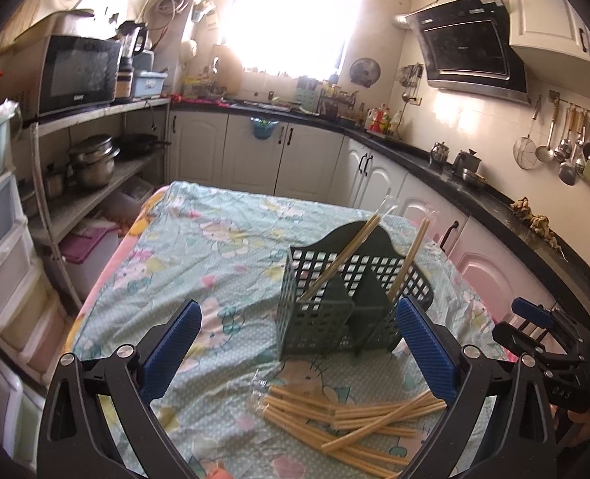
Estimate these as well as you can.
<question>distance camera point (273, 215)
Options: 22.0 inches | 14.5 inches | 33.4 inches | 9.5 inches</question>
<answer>22.0 inches</answer>
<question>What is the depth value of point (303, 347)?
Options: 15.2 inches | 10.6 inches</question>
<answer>10.6 inches</answer>
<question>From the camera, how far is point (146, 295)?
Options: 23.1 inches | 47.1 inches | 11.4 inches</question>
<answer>11.4 inches</answer>
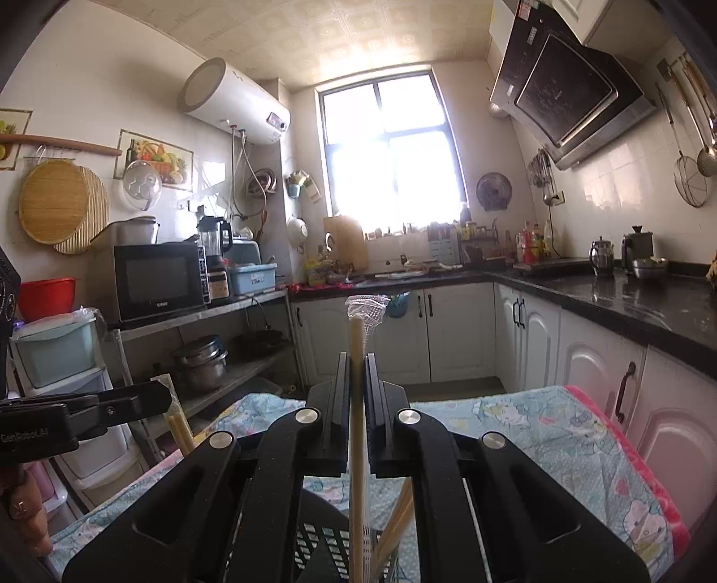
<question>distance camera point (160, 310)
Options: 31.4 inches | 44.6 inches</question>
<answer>31.4 inches</answer>
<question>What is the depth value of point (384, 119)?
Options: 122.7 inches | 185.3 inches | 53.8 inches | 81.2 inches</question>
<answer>81.2 inches</answer>
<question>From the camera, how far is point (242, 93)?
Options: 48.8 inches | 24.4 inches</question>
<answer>48.8 inches</answer>
